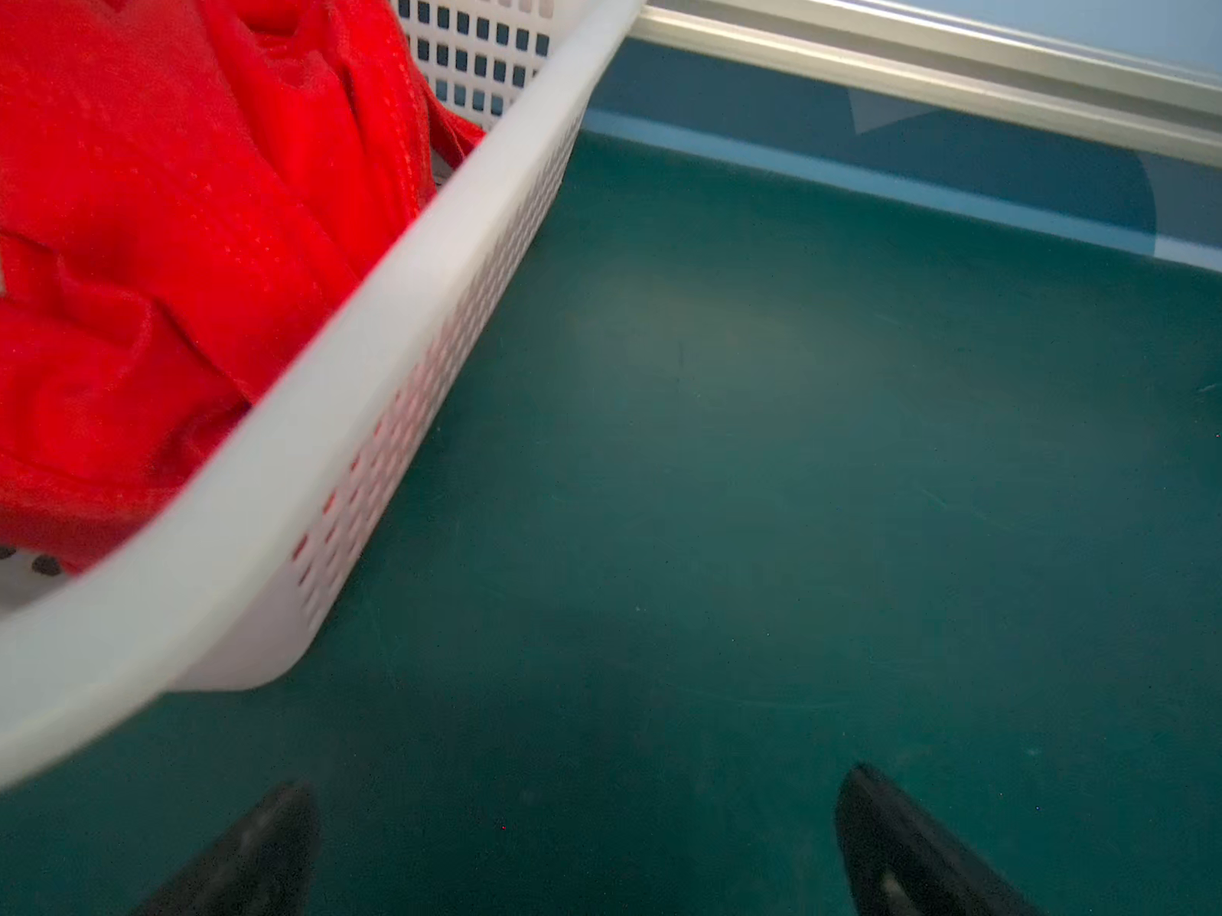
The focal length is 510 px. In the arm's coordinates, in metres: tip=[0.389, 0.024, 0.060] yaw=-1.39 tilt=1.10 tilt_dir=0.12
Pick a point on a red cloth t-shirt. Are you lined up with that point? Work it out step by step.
Red cloth t-shirt: pixel (122, 197)
Where the gripper would land if it went straight down: (545, 802)
Error right in the picture ≈ -0.104 m
Error up in the picture ≈ 0.101 m
Picture right, in the arm's axes = (cos(yaw), sin(yaw)) = (cos(-1.39), sin(-1.39)) = (0.180, -0.984)
Picture up, in the arm's axes = (-sin(yaw), cos(yaw)) = (0.984, 0.180)
Move = error right * picture right + error up * picture up = -0.104 * (0.180, -0.984) + 0.101 * (0.984, 0.180) = (0.081, 0.121) m
New position = tip + move = (0.389, 0.024) + (0.081, 0.121) = (0.470, 0.145) m
Distance to move = sqrt(0.081^2 + 0.121^2) = 0.146 m
Lined up (within 0.02 m)? 0.146 >= 0.02, so no
